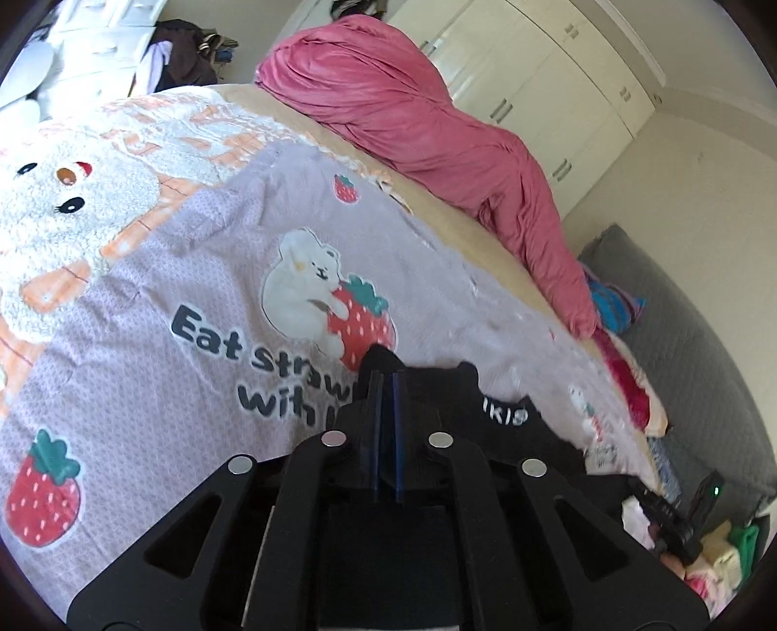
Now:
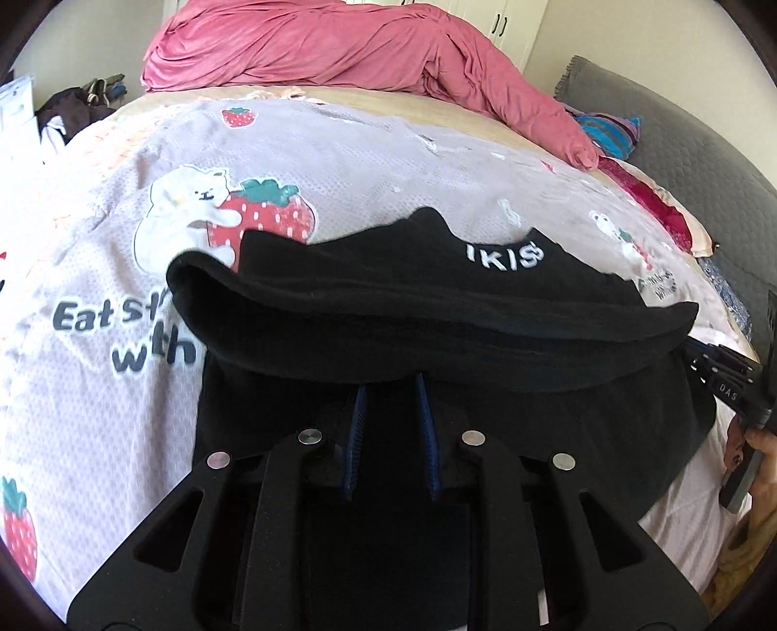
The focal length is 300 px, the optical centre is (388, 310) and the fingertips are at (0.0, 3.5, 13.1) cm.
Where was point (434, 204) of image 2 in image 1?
[472, 357]
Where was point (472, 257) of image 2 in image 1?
[485, 408]
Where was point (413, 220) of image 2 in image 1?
[459, 370]
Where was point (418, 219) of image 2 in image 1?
[462, 371]
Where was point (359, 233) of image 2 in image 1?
[424, 367]
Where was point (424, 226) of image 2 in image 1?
[466, 378]
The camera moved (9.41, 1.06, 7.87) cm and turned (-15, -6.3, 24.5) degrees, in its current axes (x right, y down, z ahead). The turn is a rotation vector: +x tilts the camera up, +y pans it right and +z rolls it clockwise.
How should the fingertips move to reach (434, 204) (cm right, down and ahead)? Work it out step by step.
Same point in image 1: (472, 357)
Lens distortion: small
With the camera's turn undone = (472, 357) rotated by (15, 6.3, -24.5) degrees = (505, 232)
Shift in x = 505 - 434 = 71 px
Pixels from centre = 505 - 388 = 117 px
Depth = (focal length * move right - pixels from centre * move ahead) / shift = (300 * 9.41 - 117 * 7.87) / 71 = (2823 - 920.79) / 71 = 1902.21 / 71 = 26.8 cm
Right of the camera: about 4.4 cm
Down from the camera: about -10.0 cm
Offset = (right, down, depth) - fingertips = (4.4, -10.0, 26.8) - (0.0, 3.5, 13.1) = (4.4, -13.5, 13.7) cm
Between the fingers? no
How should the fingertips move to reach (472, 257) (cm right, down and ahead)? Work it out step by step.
Same point in image 1: (485, 408)
Lens distortion: too large to triangulate
Depth by eye: about 22.8 cm
Right of the camera: about 6.7 cm
Down from the camera: about -4.1 cm
Offset = (right, down, depth) - fingertips = (6.7, -4.1, 22.8) - (0.0, 3.5, 13.1) = (6.7, -7.6, 9.7) cm
Between the fingers? no
